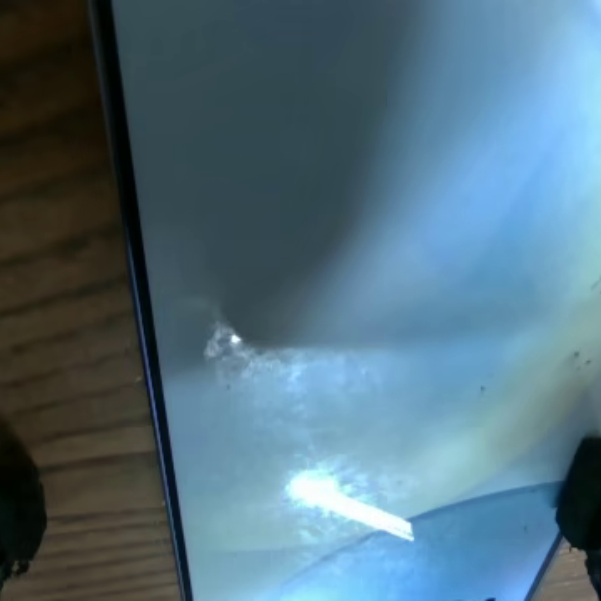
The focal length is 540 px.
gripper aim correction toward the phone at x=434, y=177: 21 mm right, 56 mm up
